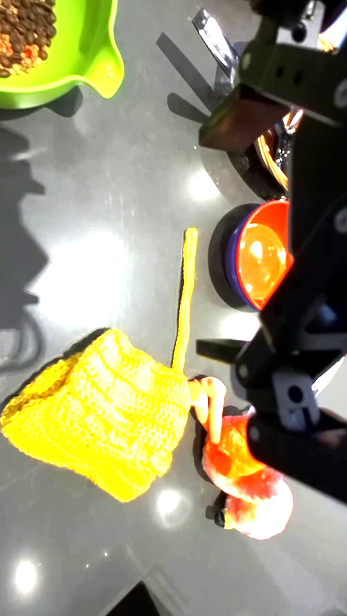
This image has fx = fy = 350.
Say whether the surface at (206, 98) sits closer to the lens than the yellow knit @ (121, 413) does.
No.
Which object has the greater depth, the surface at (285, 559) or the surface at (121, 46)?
surface at (285, 559)
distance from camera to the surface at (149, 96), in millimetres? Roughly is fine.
391
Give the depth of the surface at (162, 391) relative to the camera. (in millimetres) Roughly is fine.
390
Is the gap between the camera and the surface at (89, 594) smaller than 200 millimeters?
No.
